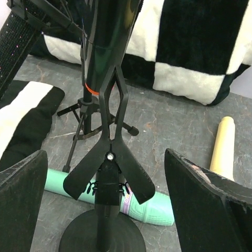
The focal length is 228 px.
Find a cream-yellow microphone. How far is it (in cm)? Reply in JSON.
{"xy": [223, 144], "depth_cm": 41.1}
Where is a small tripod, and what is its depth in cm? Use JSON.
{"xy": [88, 113], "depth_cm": 37.9}
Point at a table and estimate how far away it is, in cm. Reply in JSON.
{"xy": [176, 121], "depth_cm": 50.0}
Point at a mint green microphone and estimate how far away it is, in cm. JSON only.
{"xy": [147, 209], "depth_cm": 30.0}
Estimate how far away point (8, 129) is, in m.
0.39
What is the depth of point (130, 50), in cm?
51.0
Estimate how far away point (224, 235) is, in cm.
7.3
